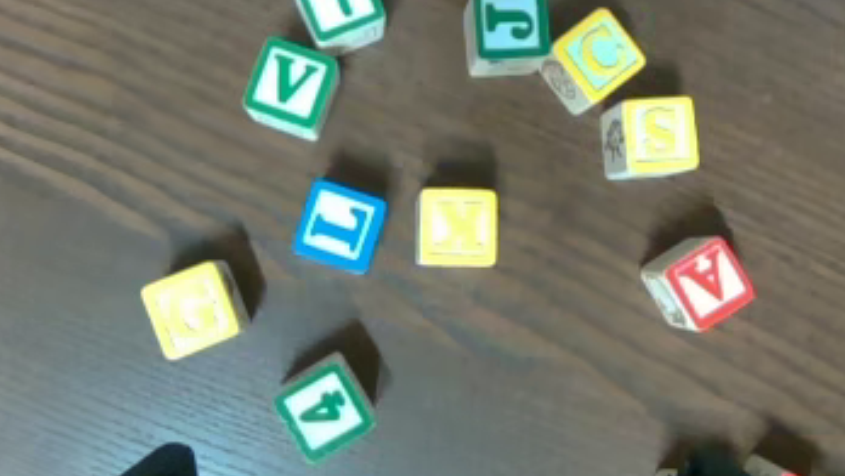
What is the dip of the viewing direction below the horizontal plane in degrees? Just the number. 86
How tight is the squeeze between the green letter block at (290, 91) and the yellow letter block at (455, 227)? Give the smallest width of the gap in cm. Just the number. 5
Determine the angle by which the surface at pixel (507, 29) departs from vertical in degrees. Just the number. 88
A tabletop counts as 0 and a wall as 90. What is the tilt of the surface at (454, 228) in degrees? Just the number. 3
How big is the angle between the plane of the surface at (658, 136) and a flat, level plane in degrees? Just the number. 6
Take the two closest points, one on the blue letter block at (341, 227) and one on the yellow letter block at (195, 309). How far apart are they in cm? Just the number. 3
